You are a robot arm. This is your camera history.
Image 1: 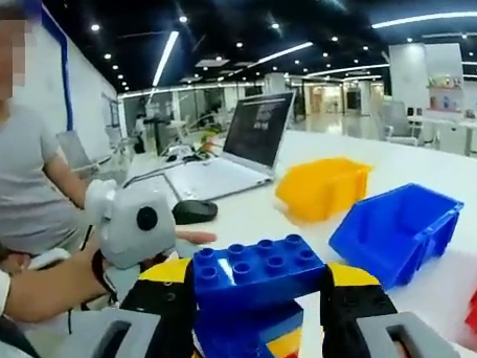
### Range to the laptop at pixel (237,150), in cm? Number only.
75.6

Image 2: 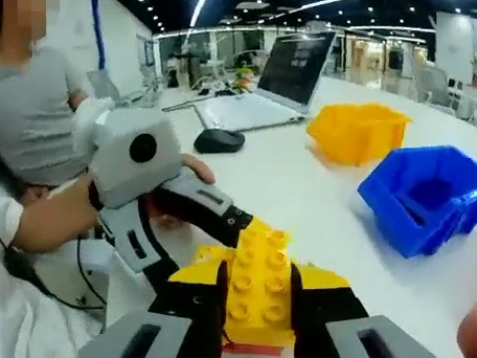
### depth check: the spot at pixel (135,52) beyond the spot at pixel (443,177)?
Yes

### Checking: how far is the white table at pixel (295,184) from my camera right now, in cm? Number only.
30.6

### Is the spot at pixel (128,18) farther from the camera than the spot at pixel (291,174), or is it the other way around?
spot at pixel (128,18)

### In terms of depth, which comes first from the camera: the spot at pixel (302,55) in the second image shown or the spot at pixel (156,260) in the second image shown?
spot at pixel (156,260) in the second image shown

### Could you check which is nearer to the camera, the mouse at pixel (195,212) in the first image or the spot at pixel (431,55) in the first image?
mouse at pixel (195,212) in the first image

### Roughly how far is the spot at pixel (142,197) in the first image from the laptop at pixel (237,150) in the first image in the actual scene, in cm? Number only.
59.1

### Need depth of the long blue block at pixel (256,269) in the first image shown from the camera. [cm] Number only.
9.8

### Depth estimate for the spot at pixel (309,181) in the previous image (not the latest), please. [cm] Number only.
45.6

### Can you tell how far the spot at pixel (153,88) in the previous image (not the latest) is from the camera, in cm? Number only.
518.5

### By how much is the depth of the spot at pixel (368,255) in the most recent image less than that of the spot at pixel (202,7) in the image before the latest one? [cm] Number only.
244.2

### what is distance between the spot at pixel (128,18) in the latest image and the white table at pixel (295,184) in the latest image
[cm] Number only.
546.3

